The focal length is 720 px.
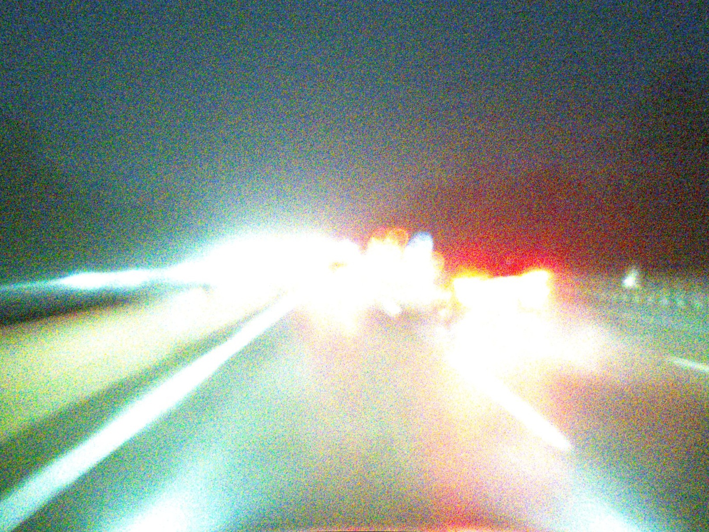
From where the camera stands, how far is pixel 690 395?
28.0ft

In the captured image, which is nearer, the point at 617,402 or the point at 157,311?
the point at 617,402

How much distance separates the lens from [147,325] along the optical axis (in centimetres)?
1145

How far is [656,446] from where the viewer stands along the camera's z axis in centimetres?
624

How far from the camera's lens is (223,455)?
5.92 meters

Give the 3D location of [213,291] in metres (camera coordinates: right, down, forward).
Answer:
(-3.48, 0.59, 17.72)

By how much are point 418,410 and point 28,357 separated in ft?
13.1

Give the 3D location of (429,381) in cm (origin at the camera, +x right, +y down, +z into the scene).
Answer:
(101, 148, 960)

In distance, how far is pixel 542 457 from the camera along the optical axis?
5903mm

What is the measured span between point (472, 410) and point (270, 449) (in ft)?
8.53

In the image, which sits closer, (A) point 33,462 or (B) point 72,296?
(A) point 33,462

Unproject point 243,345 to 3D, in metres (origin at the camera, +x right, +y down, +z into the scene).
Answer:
(-2.14, 1.46, 13.86)

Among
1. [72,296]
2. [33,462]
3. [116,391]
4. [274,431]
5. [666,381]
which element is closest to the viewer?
[33,462]

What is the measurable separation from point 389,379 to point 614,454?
4.16 m

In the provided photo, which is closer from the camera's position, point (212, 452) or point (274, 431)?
point (212, 452)

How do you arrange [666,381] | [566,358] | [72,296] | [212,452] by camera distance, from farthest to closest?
[566,358], [72,296], [666,381], [212,452]

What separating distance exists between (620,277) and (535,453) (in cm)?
2833

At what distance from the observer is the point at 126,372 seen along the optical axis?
31.7 feet

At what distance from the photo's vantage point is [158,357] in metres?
11.2

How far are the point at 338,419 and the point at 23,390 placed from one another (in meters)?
3.04

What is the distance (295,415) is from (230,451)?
1615 mm

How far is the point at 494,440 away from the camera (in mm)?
6340

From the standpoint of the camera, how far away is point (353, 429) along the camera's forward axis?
681 centimetres
